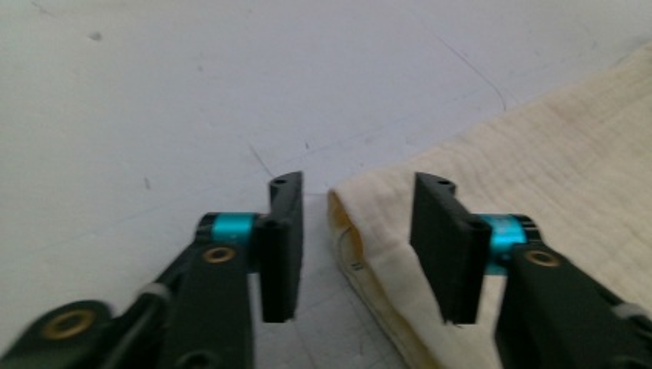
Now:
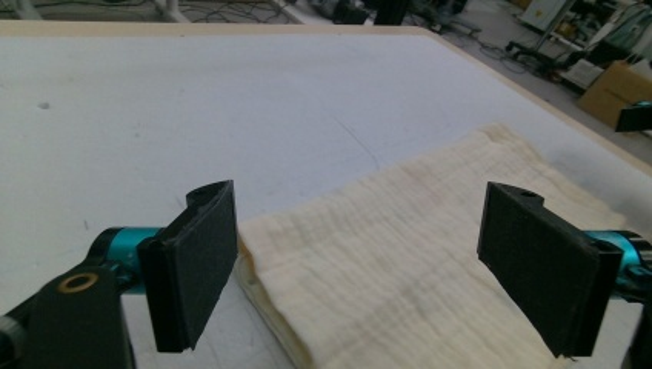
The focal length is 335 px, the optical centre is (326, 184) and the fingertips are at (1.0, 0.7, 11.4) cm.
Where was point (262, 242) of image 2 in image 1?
[370, 213]
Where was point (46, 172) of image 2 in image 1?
[101, 118]
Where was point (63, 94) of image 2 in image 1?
[116, 21]
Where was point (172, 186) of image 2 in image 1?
[246, 133]
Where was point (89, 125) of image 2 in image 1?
[146, 58]
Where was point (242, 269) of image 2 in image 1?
[343, 249]
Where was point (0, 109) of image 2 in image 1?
[51, 42]
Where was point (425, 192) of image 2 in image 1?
[583, 140]
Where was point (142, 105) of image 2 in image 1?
[203, 31]
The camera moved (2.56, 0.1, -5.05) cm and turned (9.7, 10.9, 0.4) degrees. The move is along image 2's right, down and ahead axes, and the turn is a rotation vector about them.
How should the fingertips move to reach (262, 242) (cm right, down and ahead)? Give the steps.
Same point in image 1: (370, 213)
Lens distortion: small
Corrected for the turn = (370, 213) rotated by (-9.7, -10.9, -0.4) degrees = (307, 271)
Disparity in x = 307 − 262 = 45 px
Pixels from centre = 307 − 326 = -19 px
Depth = (focal length × move right − pixels from centre × move ahead) / disparity = (335 × 2.56 − (-19) × (-5.05)) / 45 = (857.6 − 95.95) / 45 = 761.65 / 45 = 16.9 cm
Right of the camera = (x − centre x) × depth / focal length = (262 − 326) × 16.9 / 335 = -3.2 cm
Down from the camera = (y − centre y) × depth / focal length = (242 − 184) × 16.9 / 335 = 2.9 cm
From the fingertips = (right, down, depth) − fingertips = (-3.2, 2.9, 16.9) − (1.0, 0.7, 11.4) = (-4.2, 2.2, 5.5) cm
Between the fingers? no
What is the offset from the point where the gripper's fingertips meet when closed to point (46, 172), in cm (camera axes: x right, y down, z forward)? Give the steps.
Same point in image 1: (101, 118)
Lens distortion: small
Corrected for the turn = (101, 118) rotated by (-9.7, -10.9, -0.4) degrees = (-1, 172)
Disparity in x = -1 − 46 = -47 px
Pixels from centre = -1 − 326 = -327 px
Depth = (focal length × move right − pixels from centre × move ahead) / disparity = (335 × 2.56 − (-327) × (-5.05)) / (-47) = (857.6 − 1651.35) / (-47) = -793.75 / (-47) = 16.9 cm
Right of the camera ≈ -14.3 cm
Down from the camera ≈ -0.6 cm
From the fingertips = (right, down, depth) − fingertips = (-14.3, -0.6, 16.9) − (1.0, 0.7, 11.4) = (-15.3, -1.3, 5.5) cm
Between the fingers? no
